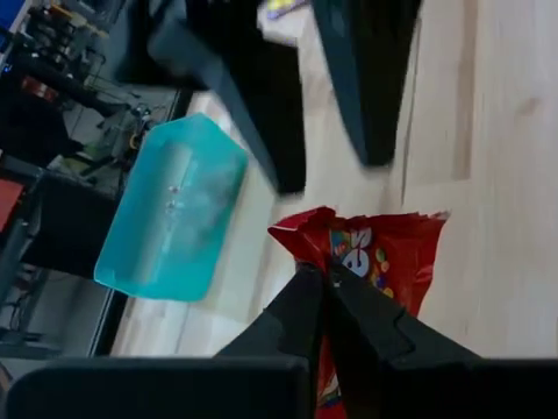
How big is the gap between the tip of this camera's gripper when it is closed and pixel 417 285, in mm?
35

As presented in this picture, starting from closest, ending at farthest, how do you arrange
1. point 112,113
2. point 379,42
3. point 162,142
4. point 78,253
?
point 379,42, point 162,142, point 78,253, point 112,113

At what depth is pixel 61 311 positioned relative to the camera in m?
2.914

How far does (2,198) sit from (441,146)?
3020 millimetres

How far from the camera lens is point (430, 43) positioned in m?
0.292

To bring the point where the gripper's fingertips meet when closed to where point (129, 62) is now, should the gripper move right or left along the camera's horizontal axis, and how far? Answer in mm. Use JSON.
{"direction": "left", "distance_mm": 78}

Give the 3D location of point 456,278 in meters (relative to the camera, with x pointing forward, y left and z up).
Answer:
(0.215, -0.103, -0.040)

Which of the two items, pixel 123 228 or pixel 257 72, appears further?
pixel 123 228

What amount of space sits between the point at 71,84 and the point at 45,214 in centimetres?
166.8

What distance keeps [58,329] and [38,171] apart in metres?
1.176

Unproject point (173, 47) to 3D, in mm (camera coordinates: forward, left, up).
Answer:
(144, 40, 62)

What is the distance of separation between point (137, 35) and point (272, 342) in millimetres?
146

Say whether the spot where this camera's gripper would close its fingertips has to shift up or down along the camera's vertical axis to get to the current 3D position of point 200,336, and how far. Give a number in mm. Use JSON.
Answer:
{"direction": "down", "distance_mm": 100}

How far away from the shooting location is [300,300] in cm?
7.9

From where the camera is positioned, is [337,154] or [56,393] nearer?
[56,393]

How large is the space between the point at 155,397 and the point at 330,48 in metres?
0.098

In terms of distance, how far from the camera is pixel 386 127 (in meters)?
0.110

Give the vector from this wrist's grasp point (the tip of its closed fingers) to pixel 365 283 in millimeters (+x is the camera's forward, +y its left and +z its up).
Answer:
(-20, -7, 3)

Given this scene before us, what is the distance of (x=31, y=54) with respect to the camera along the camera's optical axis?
2.910 metres

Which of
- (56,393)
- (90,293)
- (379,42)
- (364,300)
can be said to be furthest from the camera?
(90,293)

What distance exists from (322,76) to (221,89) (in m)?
0.253

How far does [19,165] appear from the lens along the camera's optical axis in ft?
8.748

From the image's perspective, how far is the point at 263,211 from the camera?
35.9cm

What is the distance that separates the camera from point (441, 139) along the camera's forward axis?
0.837 feet

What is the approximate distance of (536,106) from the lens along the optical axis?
21.9cm

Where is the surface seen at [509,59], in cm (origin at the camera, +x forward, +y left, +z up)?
(24.1, -15.1, 9.8)

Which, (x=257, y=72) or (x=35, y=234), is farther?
(x=35, y=234)
